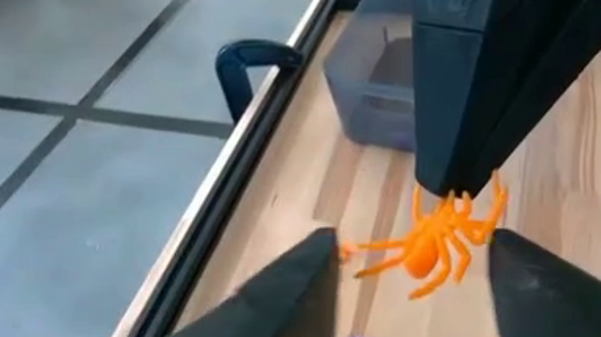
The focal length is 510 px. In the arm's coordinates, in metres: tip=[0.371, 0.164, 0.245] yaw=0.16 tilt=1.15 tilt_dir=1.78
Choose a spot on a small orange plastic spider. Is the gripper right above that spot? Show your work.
Small orange plastic spider: at (428, 244)
Spot straight below the gripper: (420, 255)
Gap right in the picture ≈ 0.002 m
Gap up in the picture ≈ 0.000 m
Picture right, in the arm's axes = (cos(yaw), sin(yaw)) = (cos(0.16), sin(0.16)) = (0.987, 0.159)
Picture up, in the arm's axes = (-sin(yaw), cos(yaw)) = (-0.159, 0.987)
Move = gap right × picture right + gap up × picture up = 0.002 × (0.987, 0.159) + 0.000 × (-0.159, 0.987) = (0.002, 0.000) m
Goal = tip + move = (0.371, 0.164) + (0.002, 0.000) = (0.373, 0.164) m
Length of the move = √(0.002² + 0.000²) = 0.002 m
Lined up (within 0.02 m)? 0.002 < 0.02, so yes
